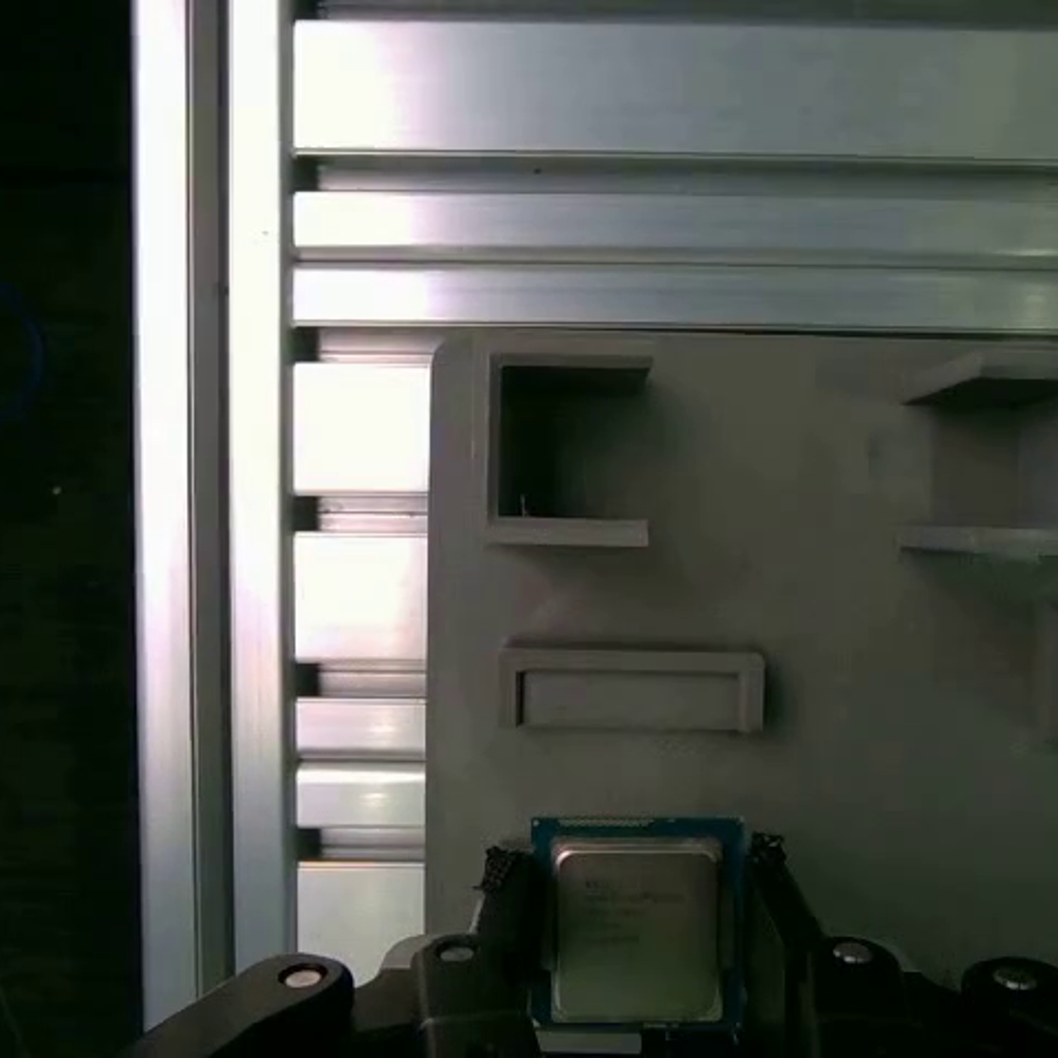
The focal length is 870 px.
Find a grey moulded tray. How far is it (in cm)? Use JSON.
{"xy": [1039, 430], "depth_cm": 18.9}
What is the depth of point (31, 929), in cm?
105.7
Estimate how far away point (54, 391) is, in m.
1.035
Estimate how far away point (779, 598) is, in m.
0.201
